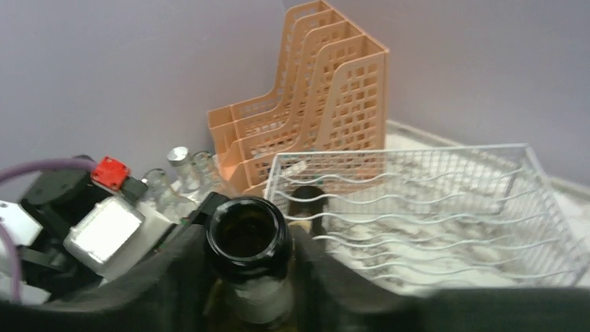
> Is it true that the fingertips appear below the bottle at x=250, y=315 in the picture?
no
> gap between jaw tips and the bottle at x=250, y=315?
0.037 m
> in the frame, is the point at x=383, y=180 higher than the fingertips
yes
